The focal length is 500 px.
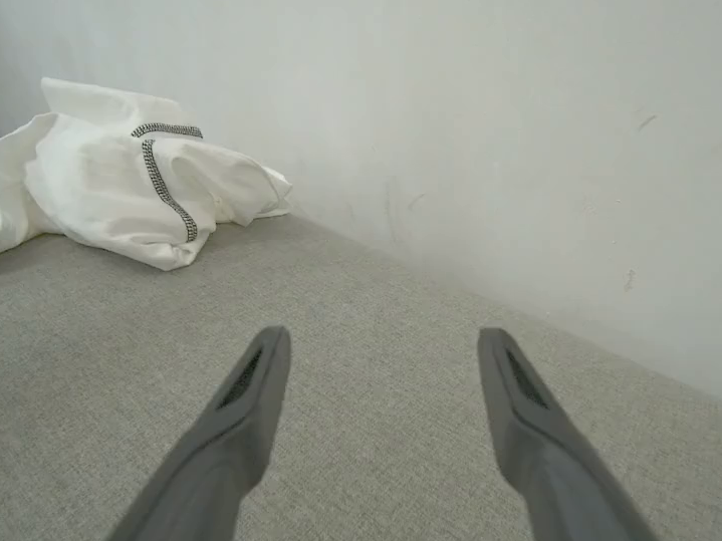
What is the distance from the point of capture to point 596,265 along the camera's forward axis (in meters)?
0.419

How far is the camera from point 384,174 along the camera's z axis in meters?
0.545

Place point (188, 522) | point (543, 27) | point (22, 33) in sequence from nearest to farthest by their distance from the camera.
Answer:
point (188, 522) → point (543, 27) → point (22, 33)

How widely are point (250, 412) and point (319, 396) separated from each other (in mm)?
174

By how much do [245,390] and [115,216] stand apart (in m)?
0.303

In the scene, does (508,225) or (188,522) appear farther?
(508,225)

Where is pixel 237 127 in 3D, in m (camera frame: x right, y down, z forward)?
(-0.169, -0.194, 0.690)

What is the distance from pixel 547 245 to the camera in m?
0.444

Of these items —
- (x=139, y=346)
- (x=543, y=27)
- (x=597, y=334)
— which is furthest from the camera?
(x=597, y=334)

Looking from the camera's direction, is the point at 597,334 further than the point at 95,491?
Yes

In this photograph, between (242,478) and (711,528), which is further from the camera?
(711,528)

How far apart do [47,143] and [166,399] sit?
0.253 m

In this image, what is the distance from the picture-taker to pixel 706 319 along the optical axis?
0.375m

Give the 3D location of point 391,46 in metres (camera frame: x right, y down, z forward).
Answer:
(0.029, -0.212, 0.472)

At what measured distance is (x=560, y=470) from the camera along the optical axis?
2.73 inches

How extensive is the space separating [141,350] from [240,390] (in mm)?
214

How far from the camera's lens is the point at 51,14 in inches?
36.76

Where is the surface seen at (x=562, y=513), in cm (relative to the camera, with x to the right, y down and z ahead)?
(2.7, 3.3, 6.4)

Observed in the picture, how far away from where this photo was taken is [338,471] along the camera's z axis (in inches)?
8.50

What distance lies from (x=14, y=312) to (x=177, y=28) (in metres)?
0.524

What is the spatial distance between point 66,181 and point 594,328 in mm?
446

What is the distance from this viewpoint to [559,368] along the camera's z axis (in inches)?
11.59

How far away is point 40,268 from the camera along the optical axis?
1.171 ft
